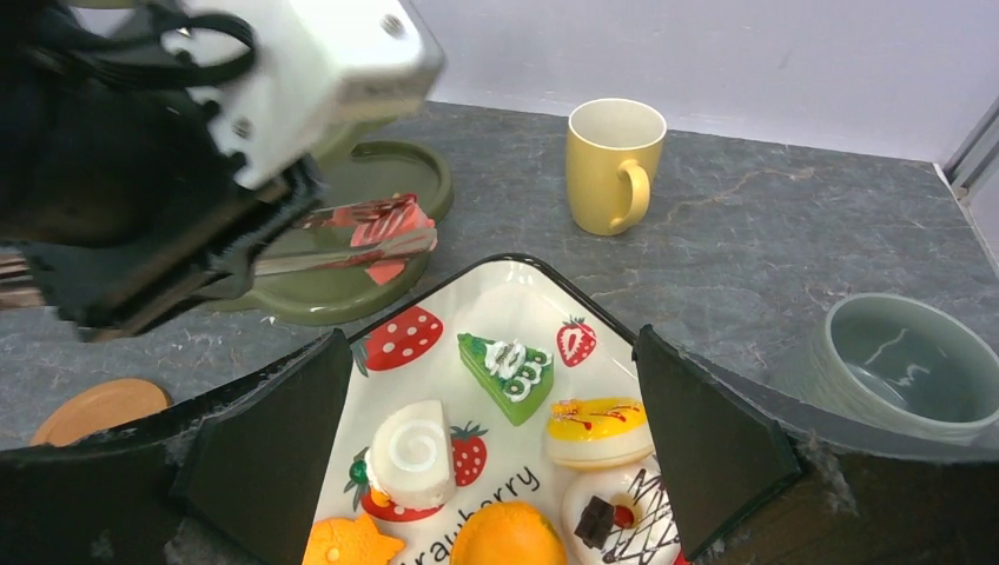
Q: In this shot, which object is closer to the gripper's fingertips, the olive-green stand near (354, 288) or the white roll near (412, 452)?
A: The white roll.
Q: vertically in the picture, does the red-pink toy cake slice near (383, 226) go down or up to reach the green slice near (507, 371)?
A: Down.
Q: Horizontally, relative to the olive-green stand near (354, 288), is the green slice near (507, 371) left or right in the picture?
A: Right.
